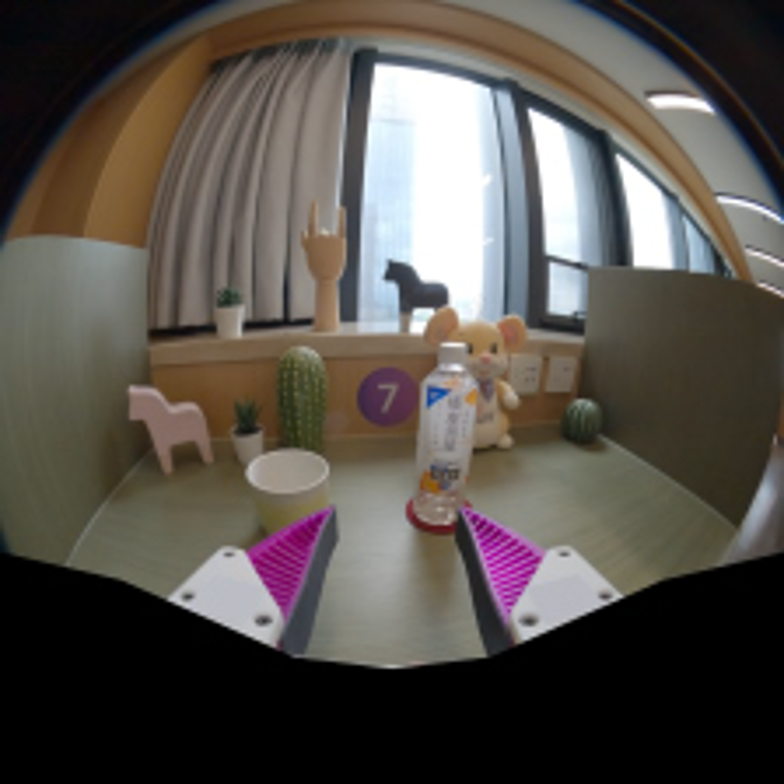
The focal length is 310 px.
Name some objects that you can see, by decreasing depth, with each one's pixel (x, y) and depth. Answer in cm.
black horse figurine: [414, 292], 61.6 cm
wooden hand model: [327, 253], 57.9 cm
round green cactus: [582, 418], 55.3 cm
mouse plush toy: [488, 344], 50.7 cm
small potted succulent: [229, 313], 49.9 cm
small potted succulent: [246, 428], 47.0 cm
green cactus: [302, 386], 46.9 cm
pink horse figurine: [169, 425], 39.9 cm
white cup: [288, 484], 35.8 cm
clear plastic bottle: [446, 421], 30.7 cm

